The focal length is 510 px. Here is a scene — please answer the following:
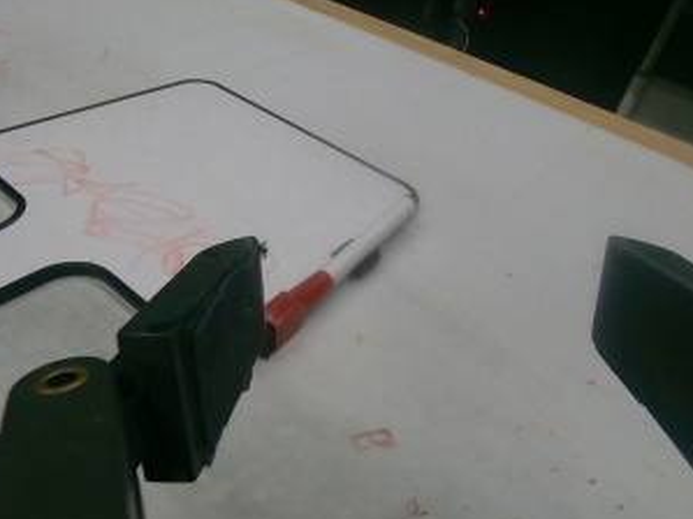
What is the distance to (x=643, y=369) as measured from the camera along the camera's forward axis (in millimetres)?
80

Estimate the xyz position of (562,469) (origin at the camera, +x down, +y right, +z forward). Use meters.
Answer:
(0.078, 0.080, 0.180)

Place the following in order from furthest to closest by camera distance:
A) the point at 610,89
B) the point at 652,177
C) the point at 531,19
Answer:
the point at 531,19 → the point at 610,89 → the point at 652,177

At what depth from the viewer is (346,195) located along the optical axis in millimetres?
288

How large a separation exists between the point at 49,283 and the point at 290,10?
41.6 centimetres

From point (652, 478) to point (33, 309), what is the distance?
0.819 ft

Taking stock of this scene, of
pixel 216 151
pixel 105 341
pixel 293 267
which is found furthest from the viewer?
pixel 216 151

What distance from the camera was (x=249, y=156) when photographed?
30.7 cm

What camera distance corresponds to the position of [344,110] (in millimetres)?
375

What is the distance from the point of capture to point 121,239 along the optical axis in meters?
0.243

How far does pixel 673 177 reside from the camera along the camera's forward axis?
0.355 m

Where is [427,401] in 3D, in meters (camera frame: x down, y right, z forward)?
(0.056, 0.032, 0.197)

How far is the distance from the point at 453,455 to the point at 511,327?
0.242ft

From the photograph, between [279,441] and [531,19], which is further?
[531,19]

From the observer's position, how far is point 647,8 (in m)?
1.384

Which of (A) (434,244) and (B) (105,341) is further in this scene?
(A) (434,244)

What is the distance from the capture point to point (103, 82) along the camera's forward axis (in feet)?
1.198

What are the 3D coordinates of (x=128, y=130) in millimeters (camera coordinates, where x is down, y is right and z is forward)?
(-78, -130, 314)

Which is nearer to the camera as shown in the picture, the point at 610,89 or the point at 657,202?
the point at 657,202

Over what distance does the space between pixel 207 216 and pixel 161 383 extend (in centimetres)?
20.2

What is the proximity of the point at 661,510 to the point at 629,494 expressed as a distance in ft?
0.039

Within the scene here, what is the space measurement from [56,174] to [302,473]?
0.206 metres

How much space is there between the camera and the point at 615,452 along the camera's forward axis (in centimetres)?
18.7
